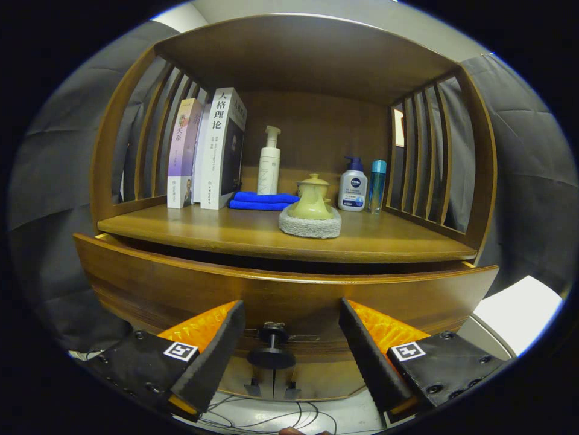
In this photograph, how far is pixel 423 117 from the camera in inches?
12.34

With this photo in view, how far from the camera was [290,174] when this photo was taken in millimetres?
497

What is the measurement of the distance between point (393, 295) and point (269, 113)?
53.1 centimetres

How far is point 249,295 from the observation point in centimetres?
12.8

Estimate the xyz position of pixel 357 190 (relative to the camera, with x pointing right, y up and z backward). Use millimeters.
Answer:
(151, 69, -416)

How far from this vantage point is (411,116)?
1.177ft

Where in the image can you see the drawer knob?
[271, 350]

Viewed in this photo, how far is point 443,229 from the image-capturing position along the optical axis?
0.867 feet

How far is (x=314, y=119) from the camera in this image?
467mm

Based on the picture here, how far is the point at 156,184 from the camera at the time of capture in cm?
30.9

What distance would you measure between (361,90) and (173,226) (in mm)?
538

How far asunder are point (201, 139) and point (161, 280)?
294 mm

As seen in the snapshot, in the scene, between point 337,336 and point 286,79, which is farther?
point 286,79

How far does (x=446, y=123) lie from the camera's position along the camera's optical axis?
235 millimetres

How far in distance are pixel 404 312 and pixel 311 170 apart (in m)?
0.436

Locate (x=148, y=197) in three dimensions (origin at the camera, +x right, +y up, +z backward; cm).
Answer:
(-26.6, 4.7, -30.3)

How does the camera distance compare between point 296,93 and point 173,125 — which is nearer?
point 173,125

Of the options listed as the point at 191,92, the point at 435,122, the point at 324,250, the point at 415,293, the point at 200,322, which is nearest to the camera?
the point at 200,322

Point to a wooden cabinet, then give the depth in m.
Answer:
(292, 242), 0.190 m

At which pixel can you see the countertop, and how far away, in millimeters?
(268, 235), 205 millimeters
